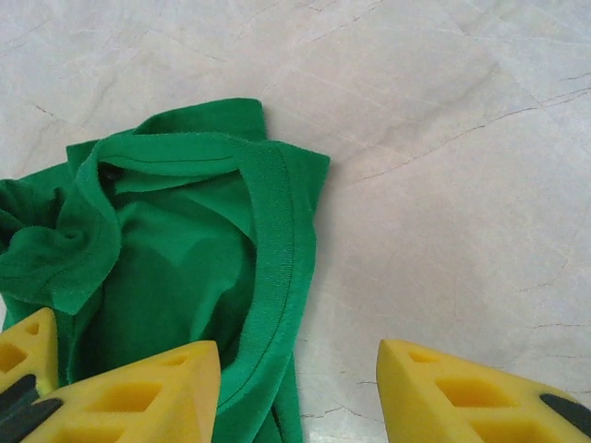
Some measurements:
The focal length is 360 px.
Question: Which direction and how far sideways to align the fingertips with the collar seen at (277, 231)? Report lengths in m.
Answer: left: 0.007 m

Question: For the gripper to line up with the collar seen at (277, 231), what vertical move in the end effector's frame is needed? Report lengths in m.
Answer: up: 0.004 m

Question: From the camera, how far is the collar seen at (277, 231)? Report lengths in m.
Answer: 0.149 m

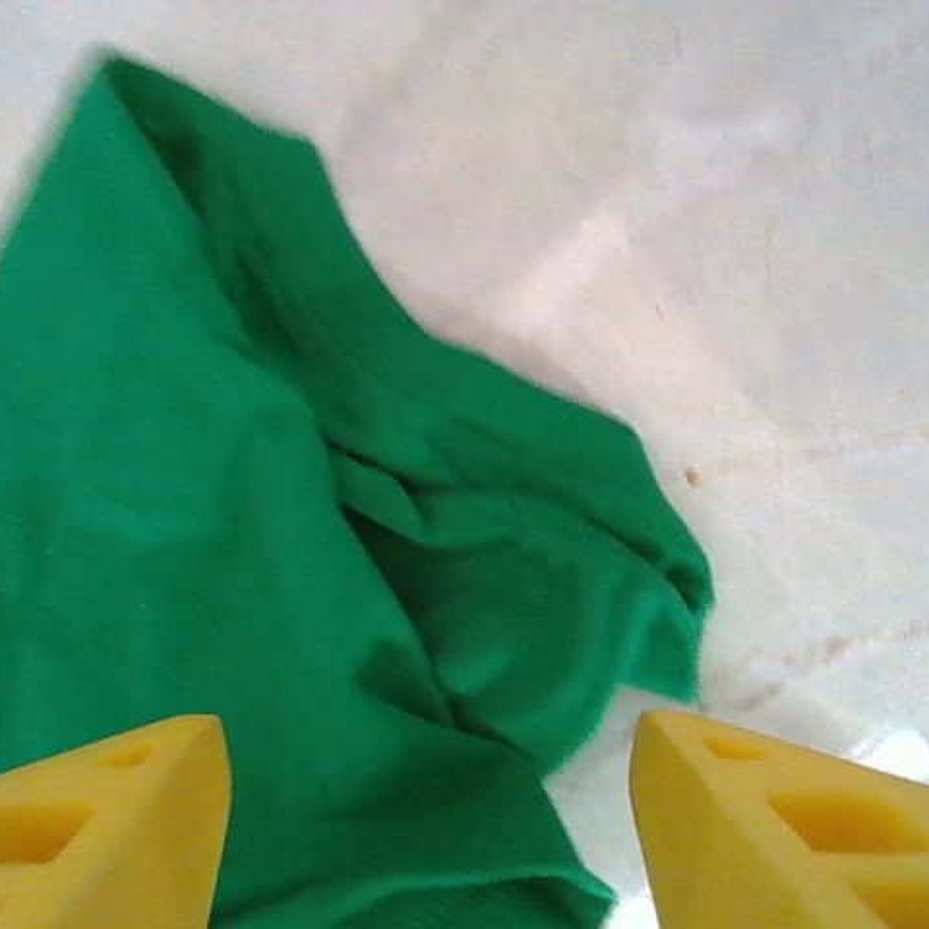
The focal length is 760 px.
Question: Which direction and how far sideways to align the fingertips with the shirt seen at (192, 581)? Report lengths in m.
Answer: left: 0.056 m

Question: From the camera, how far is the shirt? Report lengths in m.
Answer: 0.186 m

